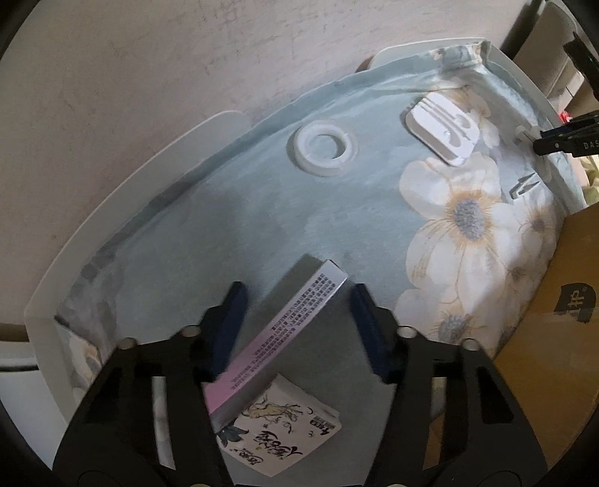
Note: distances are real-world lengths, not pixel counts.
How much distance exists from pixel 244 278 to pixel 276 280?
0.060ft

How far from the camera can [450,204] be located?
13.1 centimetres

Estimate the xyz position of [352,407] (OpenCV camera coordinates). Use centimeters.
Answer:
(3.3, 9.3, 10.7)

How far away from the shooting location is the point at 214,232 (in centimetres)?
13.7

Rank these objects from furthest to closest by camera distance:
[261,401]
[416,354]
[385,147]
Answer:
[385,147]
[261,401]
[416,354]

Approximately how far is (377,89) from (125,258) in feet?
0.804

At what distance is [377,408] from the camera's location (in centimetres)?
10.5

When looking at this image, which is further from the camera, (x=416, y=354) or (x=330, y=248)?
(x=330, y=248)

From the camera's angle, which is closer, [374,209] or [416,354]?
[416,354]

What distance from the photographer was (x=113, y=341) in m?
0.122

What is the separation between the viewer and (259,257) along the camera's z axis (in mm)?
131

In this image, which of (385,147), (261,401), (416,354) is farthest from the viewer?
(385,147)

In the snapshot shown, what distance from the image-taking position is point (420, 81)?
0.158 metres

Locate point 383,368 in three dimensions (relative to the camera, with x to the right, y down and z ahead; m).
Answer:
(0.030, 0.042, 0.068)

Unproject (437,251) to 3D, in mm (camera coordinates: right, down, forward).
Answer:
(87, 3, 124)

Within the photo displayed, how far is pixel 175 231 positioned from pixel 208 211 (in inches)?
1.06

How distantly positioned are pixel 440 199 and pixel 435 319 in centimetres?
7.9

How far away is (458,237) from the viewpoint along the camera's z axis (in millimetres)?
125

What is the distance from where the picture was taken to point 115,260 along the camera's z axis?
0.138 metres

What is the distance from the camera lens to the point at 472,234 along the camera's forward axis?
0.408 feet

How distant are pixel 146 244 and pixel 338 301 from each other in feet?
0.440

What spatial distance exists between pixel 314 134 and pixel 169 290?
0.144 metres
